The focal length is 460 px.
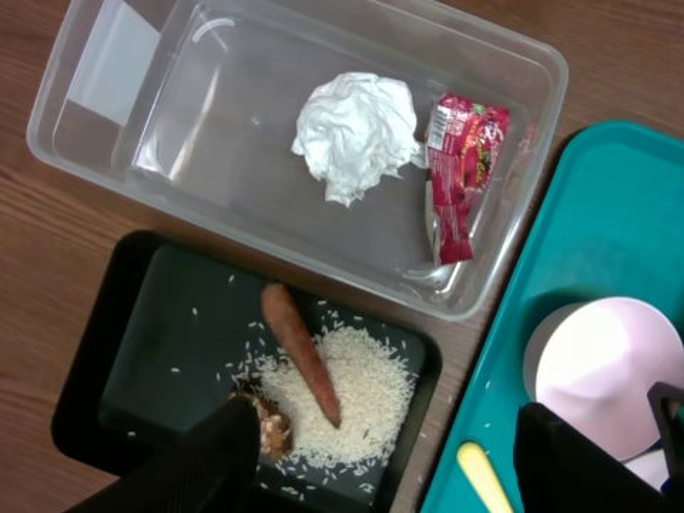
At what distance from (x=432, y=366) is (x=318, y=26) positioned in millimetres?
302

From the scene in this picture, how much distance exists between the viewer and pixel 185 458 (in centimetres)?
6.9

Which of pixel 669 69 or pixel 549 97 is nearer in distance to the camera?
pixel 549 97

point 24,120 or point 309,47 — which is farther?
point 24,120

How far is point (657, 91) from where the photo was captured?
366 millimetres

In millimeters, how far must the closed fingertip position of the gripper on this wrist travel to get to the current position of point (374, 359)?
296

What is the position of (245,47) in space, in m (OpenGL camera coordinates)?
(-0.081, 0.179, -0.408)

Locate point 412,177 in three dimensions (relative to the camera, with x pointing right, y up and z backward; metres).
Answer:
(0.060, 0.066, -0.383)

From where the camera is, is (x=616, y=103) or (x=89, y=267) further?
(x=89, y=267)

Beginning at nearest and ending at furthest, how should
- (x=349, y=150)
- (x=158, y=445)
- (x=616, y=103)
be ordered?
(x=349, y=150) → (x=616, y=103) → (x=158, y=445)

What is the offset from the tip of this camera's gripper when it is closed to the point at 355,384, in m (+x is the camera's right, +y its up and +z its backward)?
(0.003, -0.071, -0.288)

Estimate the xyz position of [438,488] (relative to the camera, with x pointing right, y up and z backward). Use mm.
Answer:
(80, -191, -373)

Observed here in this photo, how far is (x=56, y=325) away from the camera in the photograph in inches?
16.75

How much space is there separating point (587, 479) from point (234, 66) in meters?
0.418

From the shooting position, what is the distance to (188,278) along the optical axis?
16.16 inches

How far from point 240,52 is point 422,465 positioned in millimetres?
384

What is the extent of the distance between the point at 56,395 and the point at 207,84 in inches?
11.73

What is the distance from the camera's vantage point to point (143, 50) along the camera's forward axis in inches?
15.05

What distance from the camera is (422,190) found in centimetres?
38.3

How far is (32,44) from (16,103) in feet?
0.177

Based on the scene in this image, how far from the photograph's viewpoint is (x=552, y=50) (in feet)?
0.902

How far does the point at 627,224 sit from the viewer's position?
365 millimetres

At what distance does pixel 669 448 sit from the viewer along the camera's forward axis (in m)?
0.293

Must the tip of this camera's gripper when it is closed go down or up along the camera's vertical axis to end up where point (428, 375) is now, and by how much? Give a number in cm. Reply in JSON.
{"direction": "down", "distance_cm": 6.5}

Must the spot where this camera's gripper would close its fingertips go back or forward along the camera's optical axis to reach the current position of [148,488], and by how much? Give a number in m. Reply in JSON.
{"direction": "back", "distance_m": 0.033}

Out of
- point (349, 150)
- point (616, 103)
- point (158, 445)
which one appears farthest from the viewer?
point (158, 445)

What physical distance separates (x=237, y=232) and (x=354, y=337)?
0.137 metres
